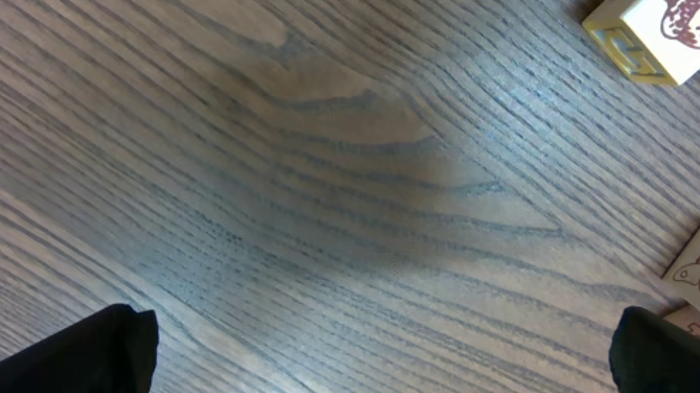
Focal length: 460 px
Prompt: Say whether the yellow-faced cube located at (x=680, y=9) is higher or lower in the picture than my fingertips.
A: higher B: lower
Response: A

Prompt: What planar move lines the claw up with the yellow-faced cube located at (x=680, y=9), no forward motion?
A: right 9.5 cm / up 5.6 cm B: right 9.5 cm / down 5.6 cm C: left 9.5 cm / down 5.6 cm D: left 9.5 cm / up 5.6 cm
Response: A

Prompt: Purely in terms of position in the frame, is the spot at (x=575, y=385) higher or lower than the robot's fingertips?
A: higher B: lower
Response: B

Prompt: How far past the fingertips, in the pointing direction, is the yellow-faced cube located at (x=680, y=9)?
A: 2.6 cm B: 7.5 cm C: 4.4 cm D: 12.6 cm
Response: B

